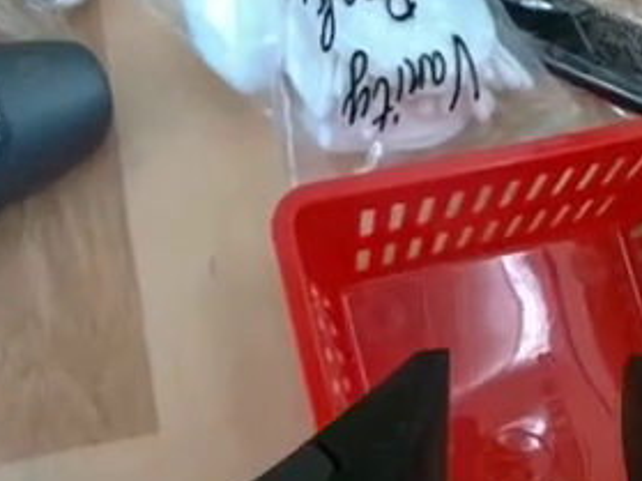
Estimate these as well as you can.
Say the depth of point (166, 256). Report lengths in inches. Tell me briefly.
Estimated at 8 inches.
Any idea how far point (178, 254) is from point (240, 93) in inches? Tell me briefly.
My estimate is 2 inches.
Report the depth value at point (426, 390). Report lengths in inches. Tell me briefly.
About 3 inches.
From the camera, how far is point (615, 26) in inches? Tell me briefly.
About 9 inches from the camera.
